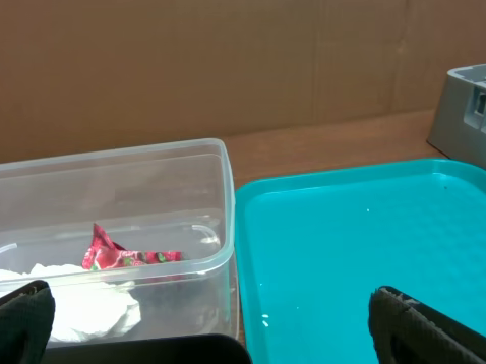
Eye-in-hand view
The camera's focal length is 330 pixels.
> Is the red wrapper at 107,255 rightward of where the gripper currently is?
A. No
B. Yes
A
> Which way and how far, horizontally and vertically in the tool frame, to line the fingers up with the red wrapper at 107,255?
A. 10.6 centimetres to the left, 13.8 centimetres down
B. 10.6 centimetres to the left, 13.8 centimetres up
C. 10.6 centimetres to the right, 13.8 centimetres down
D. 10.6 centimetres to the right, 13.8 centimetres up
A
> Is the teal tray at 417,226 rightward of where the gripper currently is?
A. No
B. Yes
B
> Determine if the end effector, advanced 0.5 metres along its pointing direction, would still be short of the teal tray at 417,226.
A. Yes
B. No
B
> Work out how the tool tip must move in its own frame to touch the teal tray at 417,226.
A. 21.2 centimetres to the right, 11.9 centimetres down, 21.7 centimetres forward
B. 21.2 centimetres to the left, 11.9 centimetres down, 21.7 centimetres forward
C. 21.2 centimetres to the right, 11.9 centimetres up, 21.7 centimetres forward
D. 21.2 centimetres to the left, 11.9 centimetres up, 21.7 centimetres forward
A
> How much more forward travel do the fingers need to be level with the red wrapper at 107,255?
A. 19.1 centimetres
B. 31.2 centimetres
A
